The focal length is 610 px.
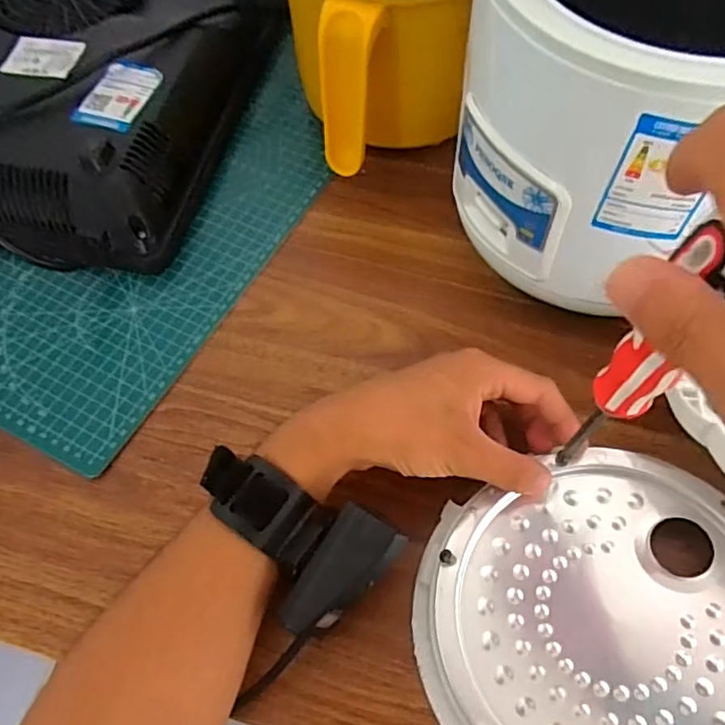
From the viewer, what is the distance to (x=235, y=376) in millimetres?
405

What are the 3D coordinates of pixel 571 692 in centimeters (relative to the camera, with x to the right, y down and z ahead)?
(10.4, 16.4, 28.2)

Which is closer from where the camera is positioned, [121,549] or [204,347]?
[121,549]

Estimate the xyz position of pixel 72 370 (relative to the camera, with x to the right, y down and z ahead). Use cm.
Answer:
(-19.3, 0.7, 41.0)

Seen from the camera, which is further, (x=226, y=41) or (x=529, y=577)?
(x=226, y=41)

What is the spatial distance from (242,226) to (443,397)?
239 millimetres

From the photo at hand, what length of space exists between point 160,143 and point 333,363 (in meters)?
0.21

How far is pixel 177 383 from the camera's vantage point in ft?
1.32

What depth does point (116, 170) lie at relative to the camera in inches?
17.27

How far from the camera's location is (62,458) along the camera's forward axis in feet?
1.24

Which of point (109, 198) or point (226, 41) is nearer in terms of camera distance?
point (109, 198)

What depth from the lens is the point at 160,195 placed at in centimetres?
46.4

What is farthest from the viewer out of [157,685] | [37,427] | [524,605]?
[37,427]

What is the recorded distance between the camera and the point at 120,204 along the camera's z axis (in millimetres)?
442

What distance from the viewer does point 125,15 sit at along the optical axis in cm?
52.5

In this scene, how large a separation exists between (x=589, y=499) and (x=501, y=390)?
8.3 centimetres

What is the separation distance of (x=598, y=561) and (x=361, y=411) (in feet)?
0.51

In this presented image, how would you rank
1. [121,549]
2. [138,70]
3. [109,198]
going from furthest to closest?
1. [138,70]
2. [109,198]
3. [121,549]

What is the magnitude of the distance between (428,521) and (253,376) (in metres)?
0.15

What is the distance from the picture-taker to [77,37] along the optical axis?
52.1 cm

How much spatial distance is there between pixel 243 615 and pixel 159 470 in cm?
12.8

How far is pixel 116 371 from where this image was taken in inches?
16.07

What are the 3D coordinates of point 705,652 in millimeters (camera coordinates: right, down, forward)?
(174, 146, 287)
